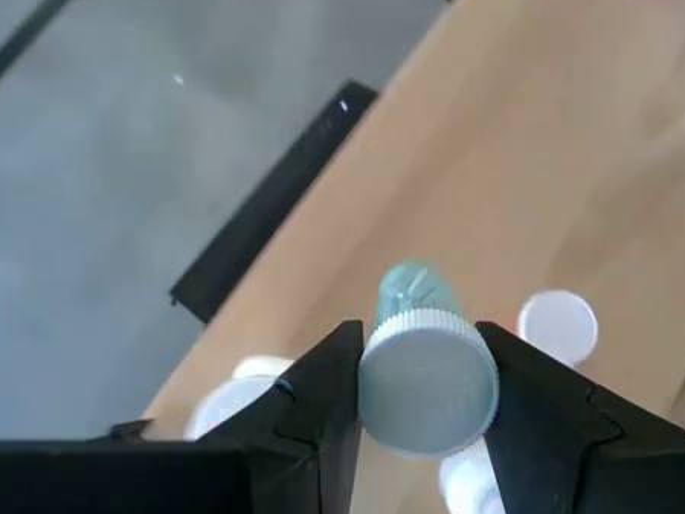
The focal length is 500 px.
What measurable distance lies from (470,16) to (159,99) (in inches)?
52.45

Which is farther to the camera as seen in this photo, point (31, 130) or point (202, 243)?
point (31, 130)

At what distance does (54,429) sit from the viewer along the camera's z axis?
4.154ft

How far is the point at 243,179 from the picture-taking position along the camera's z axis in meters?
1.339

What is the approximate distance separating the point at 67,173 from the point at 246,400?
4.831 feet

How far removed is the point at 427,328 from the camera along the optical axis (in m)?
0.084

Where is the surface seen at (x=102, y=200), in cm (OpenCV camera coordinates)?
(-64.1, -15.2, 138.0)

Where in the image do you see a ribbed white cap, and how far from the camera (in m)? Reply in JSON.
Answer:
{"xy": [418, 360], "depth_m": 0.085}

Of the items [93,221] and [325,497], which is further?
[93,221]

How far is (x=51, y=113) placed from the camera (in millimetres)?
1455

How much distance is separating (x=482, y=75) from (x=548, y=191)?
7.1 centimetres

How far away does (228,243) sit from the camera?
1.010m

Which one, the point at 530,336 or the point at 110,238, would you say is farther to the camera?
the point at 110,238

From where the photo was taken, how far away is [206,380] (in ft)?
0.789

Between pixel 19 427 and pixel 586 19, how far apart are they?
1.491 meters

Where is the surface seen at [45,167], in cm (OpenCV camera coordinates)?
(-81.7, -24.8, 142.2)

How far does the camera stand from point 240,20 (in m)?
1.448

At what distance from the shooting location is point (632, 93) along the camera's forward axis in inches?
9.55
